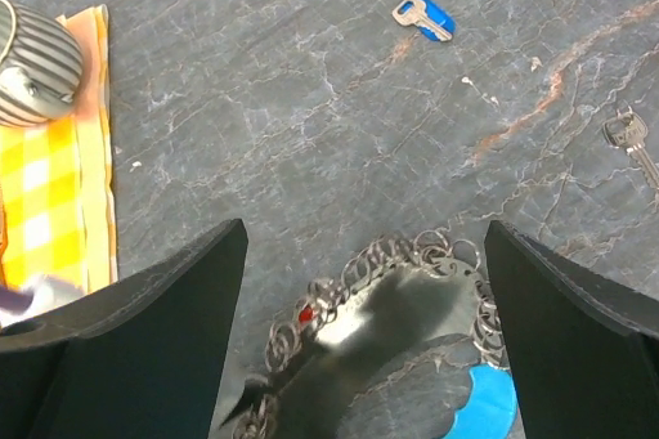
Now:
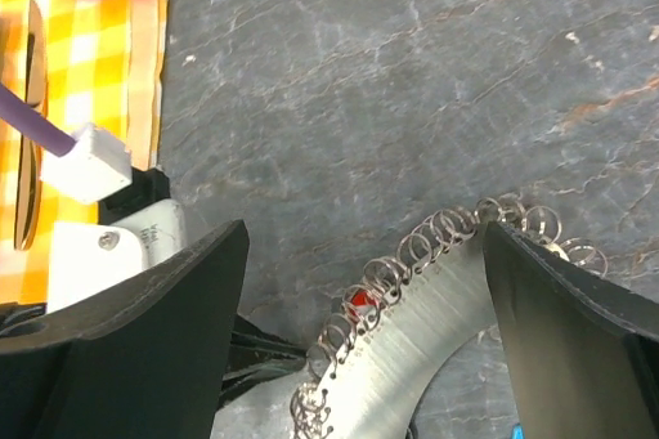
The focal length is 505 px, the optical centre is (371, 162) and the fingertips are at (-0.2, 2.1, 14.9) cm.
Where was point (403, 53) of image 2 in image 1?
[325, 123]
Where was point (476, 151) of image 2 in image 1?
[403, 196]
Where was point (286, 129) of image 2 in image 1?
[232, 211]
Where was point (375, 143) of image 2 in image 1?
[313, 207]
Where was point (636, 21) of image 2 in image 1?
[517, 56]
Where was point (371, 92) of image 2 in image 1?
[302, 162]
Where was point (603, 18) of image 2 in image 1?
[489, 59]
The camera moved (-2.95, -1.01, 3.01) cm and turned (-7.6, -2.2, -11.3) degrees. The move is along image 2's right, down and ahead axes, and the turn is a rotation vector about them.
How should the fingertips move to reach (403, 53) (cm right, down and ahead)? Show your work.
Match in image 1: (325, 123)
Lens distortion: small
Without the rotation = (325, 123) rotated by (7.6, 2.2, 11.3) degrees = (359, 49)
Parallax in x = 359 - 403 = -44 px
Pixels from centre = 359 - 371 = -12 px
Depth = (focal length × move right - pixels from centre × move ahead) / parallax = (505 × (-2.95) - (-12) × 3.01) / (-44) = (-1489.75 - (-36.12)) / (-44) = -1453.63 / (-44) = 33.0 cm
Right of the camera = (x - centre x) × depth / focal length = (403 - 371) × 33.0 / 505 = 2.1 cm
Down from the camera = (y - centre y) × depth / focal length = (53 - 162) × 33.0 / 505 = -7.1 cm
From the fingertips = (right, down, depth) - fingertips = (2.1, -7.1, 33.0) - (-0.2, 2.1, 14.9) = (2.3, -9.2, 18.1) cm
Between the fingers? no
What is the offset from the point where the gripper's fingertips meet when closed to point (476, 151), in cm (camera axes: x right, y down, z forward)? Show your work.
Match in image 1: (403, 196)
Lens distortion: small
Without the rotation = (403, 196) rotated by (7.6, 2.2, 11.3) degrees = (422, 137)
Parallax in x = 422 - 476 = -54 px
Pixels from centre = 422 - 371 = 51 px
Depth = (focal length × move right - pixels from centre × move ahead) / parallax = (505 × (-2.95) - 51 × 3.01) / (-54) = (-1489.75 - 153.51) / (-54) = -1643.26 / (-54) = 30.4 cm
Right of the camera = (x - centre x) × depth / focal length = (476 - 371) × 30.4 / 505 = 6.3 cm
Down from the camera = (y - centre y) × depth / focal length = (151 - 162) × 30.4 / 505 = -0.7 cm
From the fingertips = (right, down, depth) - fingertips = (6.3, -0.7, 30.4) - (-0.2, 2.1, 14.9) = (6.5, -2.8, 15.5) cm
Between the fingers? no
